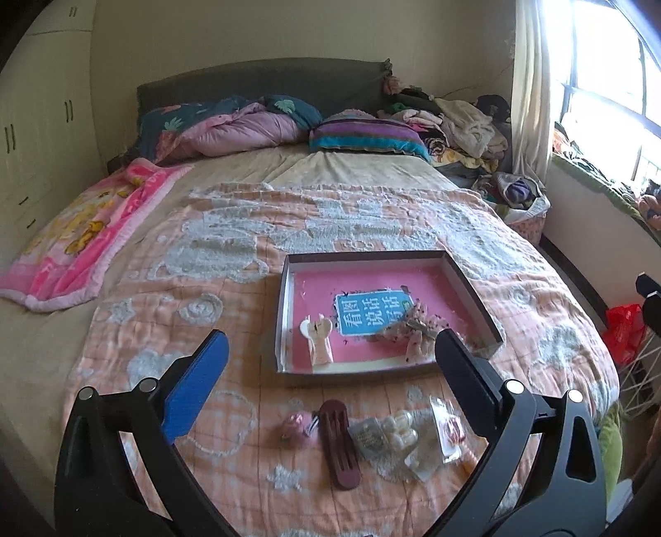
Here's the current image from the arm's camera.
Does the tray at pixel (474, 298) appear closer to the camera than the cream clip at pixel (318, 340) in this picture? No.
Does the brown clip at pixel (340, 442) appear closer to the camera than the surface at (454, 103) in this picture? Yes.
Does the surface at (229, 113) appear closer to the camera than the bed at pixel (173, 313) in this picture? No.
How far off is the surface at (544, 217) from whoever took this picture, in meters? Close to 1.169 meters.
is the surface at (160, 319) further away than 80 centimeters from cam No.
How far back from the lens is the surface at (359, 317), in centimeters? It's about 36.5 centimeters away.
